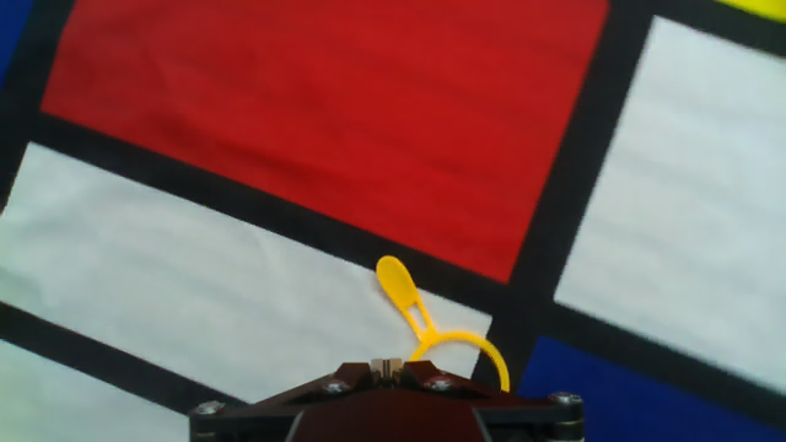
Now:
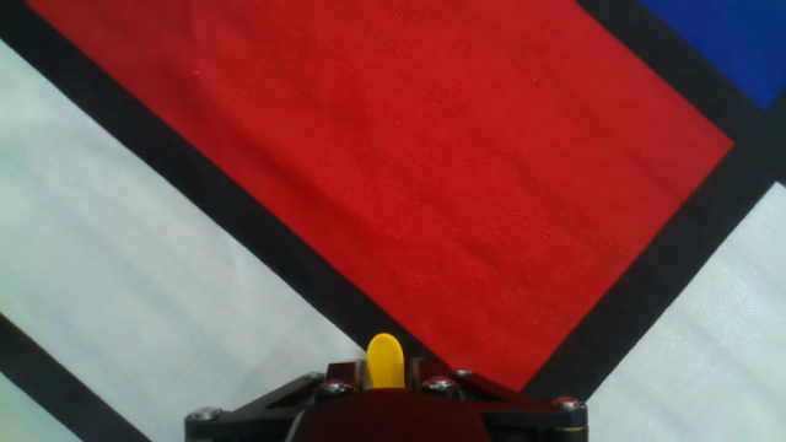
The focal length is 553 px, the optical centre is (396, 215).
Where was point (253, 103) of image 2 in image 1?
[230, 117]
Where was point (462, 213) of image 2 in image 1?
[418, 140]
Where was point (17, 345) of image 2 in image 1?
[122, 364]
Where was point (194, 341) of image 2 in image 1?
[251, 314]
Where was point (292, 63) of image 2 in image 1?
[248, 76]
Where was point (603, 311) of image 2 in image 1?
[558, 174]
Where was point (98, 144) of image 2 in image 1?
[128, 191]
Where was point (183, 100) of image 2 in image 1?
[178, 135]
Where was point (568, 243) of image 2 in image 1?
[509, 132]
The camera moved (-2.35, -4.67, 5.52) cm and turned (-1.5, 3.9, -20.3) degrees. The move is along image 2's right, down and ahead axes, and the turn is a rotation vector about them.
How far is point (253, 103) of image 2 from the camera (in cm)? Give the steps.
Match in image 1: (230, 117)
Lens distortion: small
With the camera's turn undone = (230, 117) rotated by (1.5, -3.9, 20.3) degrees = (236, 40)
Disparity in y = 40 - 103 = -63 px
Pixels from centre = 40 - 215 = -175 px
Depth = (focal length * move down - pixels from centre * move ahead) / disparity = (553 * (-4.67) - (-175) * 5.52) / (-63) = (-2582.51 - (-966)) / (-63) = -1616.51 / (-63) = 25.7 cm
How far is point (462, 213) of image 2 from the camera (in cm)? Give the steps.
Match in image 1: (418, 140)
Lens distortion: small
With the camera's turn undone = (418, 140) rotated by (1.5, -3.9, 20.3) degrees = (408, 131)
Disparity in y = 131 - 213 = -82 px
Pixels from centre = 131 - 215 = -84 px
Depth = (focal length * move down - pixels from centre * move ahead) / disparity = (553 * (-4.67) - (-84) * 5.52) / (-82) = (-2582.51 - (-463.68)) / (-82) = -2118.83 / (-82) = 25.8 cm
